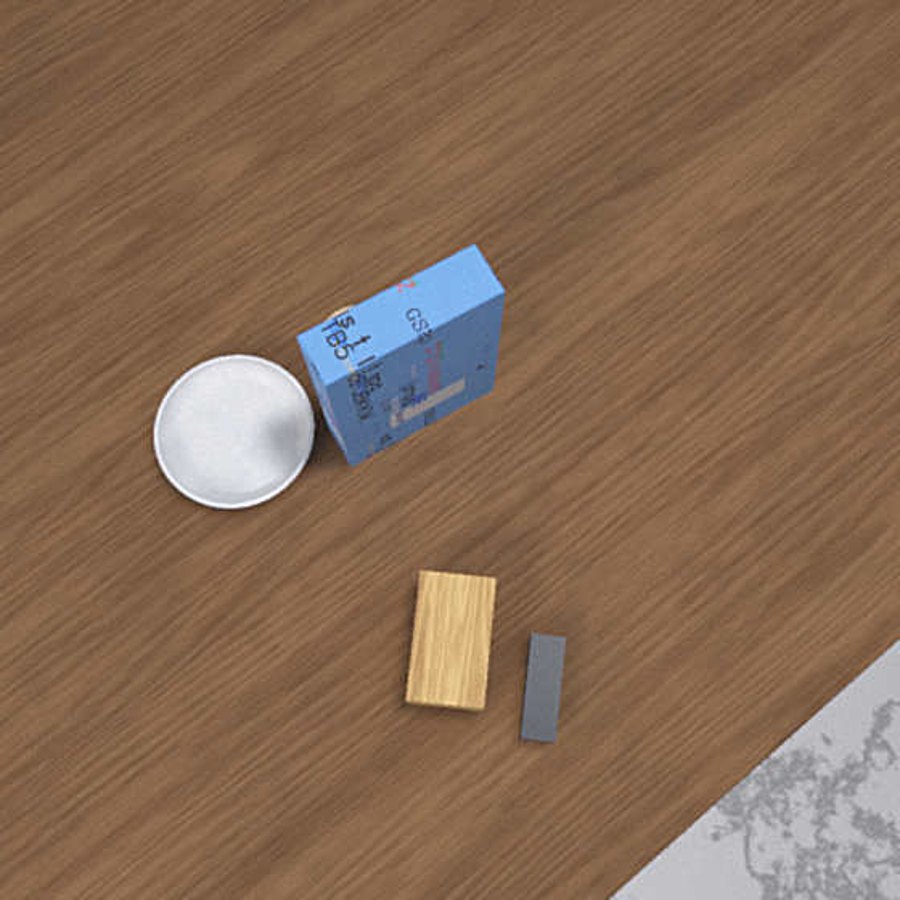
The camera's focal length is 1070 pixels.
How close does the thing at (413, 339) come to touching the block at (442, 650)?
0.092 meters
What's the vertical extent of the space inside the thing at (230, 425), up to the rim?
0.013 meters
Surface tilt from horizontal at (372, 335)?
0°
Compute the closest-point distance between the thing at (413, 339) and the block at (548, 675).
0.160 meters
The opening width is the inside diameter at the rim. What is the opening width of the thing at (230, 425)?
0.103 meters
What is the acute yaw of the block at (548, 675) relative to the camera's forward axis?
7°
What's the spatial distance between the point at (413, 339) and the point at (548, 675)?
0.240 meters
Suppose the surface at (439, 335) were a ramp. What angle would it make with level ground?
89°
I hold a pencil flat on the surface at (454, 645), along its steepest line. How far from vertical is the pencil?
90°
